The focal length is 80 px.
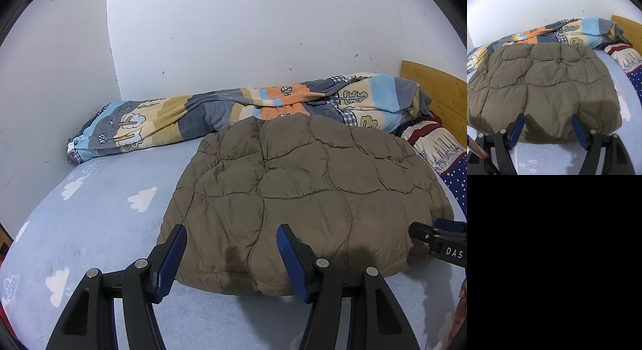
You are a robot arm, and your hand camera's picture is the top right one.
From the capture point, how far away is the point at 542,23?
2.265 ft

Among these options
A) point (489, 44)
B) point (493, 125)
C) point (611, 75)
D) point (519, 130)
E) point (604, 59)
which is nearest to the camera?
point (519, 130)

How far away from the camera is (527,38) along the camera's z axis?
0.459 metres

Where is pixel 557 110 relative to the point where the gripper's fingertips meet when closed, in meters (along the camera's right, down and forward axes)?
(0.015, -0.008, 0.004)

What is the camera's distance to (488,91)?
0.139m

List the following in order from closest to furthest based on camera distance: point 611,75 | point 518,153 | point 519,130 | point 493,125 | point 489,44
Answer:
point 519,130 → point 493,125 → point 518,153 → point 611,75 → point 489,44

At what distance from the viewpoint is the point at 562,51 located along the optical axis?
0.232 meters

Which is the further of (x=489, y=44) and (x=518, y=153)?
(x=489, y=44)

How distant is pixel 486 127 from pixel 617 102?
0.277 meters

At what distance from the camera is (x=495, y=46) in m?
0.417

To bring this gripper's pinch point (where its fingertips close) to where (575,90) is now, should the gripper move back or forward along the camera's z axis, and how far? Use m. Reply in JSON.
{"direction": "forward", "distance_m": 0.028}

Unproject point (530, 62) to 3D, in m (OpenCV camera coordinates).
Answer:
(-0.060, -0.064, 0.195)

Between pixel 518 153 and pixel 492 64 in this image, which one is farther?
pixel 492 64

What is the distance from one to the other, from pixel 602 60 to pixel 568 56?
292 mm

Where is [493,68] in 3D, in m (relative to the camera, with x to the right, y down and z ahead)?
(-0.166, -0.056, 0.180)

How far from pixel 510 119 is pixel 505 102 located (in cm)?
3.2

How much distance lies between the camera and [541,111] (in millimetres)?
126

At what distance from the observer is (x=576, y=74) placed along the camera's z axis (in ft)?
0.586

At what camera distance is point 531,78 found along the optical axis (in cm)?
16.1

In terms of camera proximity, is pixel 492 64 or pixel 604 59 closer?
pixel 492 64

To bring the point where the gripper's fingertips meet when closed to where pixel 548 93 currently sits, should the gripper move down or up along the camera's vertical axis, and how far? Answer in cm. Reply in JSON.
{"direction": "up", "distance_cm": 3.3}

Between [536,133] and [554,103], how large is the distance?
0.058m

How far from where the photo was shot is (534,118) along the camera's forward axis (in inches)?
4.69

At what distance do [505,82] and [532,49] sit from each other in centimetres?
13.5

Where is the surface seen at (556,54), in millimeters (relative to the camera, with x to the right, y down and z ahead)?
(8, -94, 224)

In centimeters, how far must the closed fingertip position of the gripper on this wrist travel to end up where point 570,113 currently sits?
3.6

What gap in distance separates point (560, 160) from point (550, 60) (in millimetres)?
246
